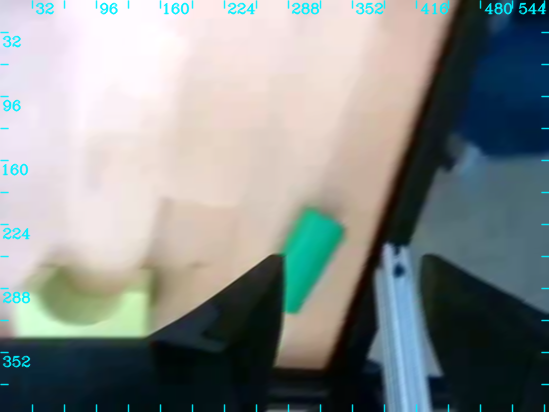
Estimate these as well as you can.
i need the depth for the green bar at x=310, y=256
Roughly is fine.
22 centimeters
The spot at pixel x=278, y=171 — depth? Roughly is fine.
23 centimeters
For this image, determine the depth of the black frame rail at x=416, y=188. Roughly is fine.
25 centimeters
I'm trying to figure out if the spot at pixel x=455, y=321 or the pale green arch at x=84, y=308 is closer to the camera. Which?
the spot at pixel x=455, y=321
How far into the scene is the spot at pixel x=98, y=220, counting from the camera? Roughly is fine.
22 centimeters
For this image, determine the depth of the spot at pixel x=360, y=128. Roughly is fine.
23 centimeters
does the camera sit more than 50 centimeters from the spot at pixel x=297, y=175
nope
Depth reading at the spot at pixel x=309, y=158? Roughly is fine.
23 centimeters
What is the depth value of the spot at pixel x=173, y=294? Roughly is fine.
24 centimeters
